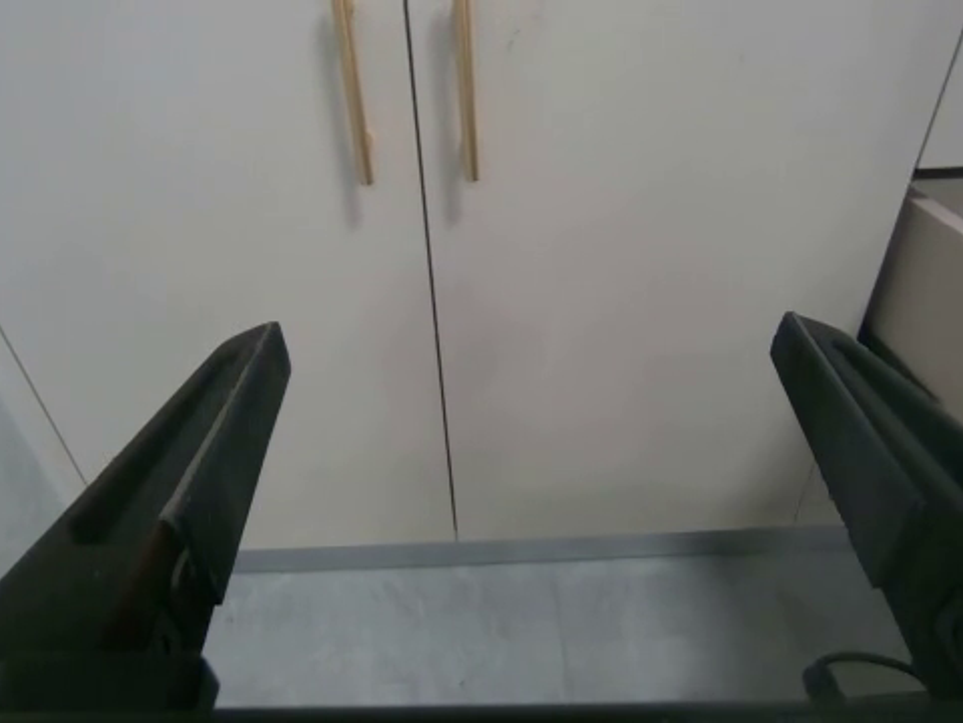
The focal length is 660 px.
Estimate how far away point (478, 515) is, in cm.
67.5
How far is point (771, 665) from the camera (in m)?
0.681
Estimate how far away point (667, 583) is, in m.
0.740
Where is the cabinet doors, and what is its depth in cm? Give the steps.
Pixel: (649, 239)
Endpoints: (434, 269), (877, 269)
Size in the image = 877 - 434 = 443 px
Real size ~ 35.3 cm
Distance from the camera = focal length * real size / size in the image = 660 * 35.3 / 443 = 52.6 cm
